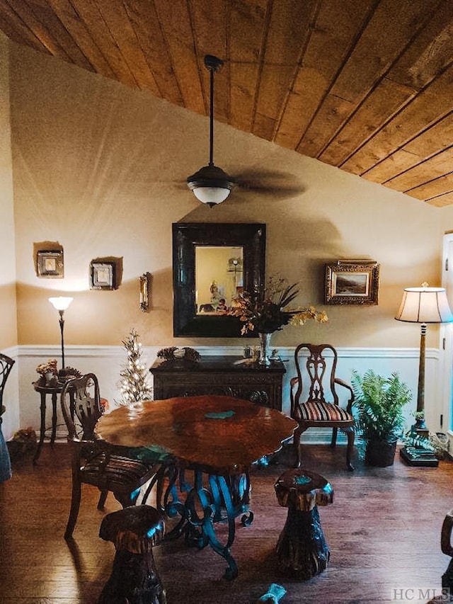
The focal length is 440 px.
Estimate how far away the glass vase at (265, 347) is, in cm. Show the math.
Opposite edges: (265, 333), (263, 365)
True size ≈ 29.5 cm
Size in the image = √((265 - 263)² + (365 - 333)²) = 32 px
Distance from the camera = focal length · true size / size in the image = 440 · 29.5 / 32 = 405.6 cm
